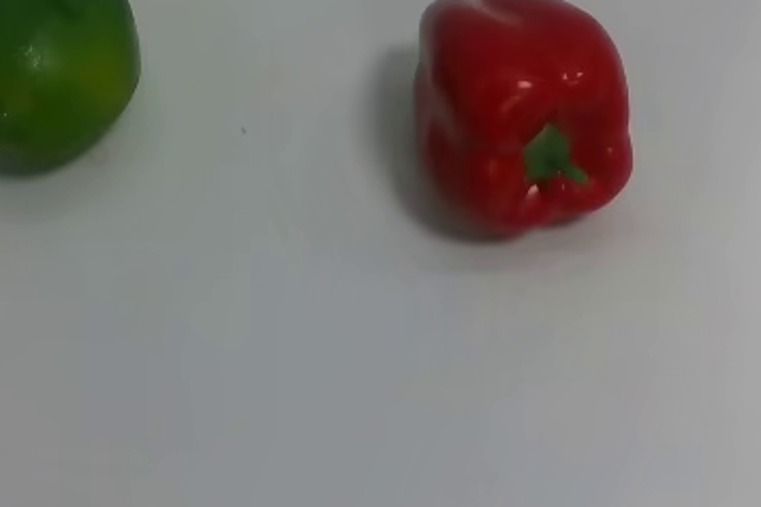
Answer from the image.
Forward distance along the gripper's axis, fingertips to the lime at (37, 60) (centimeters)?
Approximately 32.0 centimeters.

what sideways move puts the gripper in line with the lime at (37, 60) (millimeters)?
Maybe 121 millimeters left.

